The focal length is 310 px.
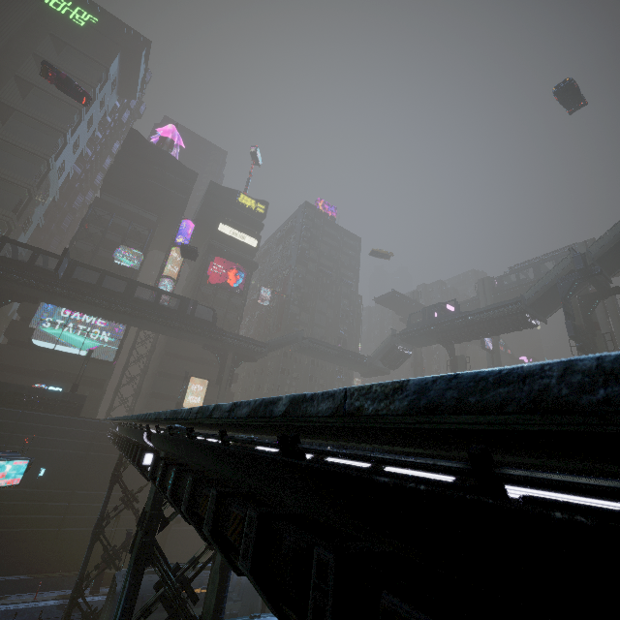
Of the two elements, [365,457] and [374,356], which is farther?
[374,356]

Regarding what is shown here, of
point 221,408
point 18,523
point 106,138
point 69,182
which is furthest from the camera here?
point 106,138

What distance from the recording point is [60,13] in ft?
181

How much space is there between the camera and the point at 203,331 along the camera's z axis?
39.1 m

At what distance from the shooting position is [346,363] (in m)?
54.0

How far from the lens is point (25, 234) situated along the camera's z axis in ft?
163

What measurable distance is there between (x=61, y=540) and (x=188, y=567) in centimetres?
2667

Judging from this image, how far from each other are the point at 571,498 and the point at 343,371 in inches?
2321

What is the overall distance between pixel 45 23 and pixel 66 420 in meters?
68.2

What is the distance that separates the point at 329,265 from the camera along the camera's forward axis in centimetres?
7125

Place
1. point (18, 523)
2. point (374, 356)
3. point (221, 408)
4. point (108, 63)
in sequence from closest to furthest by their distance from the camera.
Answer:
1. point (221, 408)
2. point (18, 523)
3. point (374, 356)
4. point (108, 63)

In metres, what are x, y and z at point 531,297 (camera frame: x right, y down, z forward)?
(24.90, -1.36, 34.88)

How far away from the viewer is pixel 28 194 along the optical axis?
1832 inches

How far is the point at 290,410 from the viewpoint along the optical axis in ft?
5.26

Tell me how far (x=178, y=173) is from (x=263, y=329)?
108 ft

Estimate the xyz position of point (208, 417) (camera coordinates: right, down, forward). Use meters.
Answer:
(-0.87, 0.92, 2.67)

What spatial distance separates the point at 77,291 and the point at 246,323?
45.0 m

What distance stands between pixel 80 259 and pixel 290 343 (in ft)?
104

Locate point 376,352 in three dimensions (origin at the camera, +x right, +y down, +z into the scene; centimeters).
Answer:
(1133, 720, 5294)

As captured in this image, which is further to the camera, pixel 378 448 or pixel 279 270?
pixel 279 270

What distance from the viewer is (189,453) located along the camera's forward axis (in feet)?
18.6

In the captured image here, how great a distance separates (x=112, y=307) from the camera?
34438mm

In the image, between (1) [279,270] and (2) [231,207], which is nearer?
(2) [231,207]
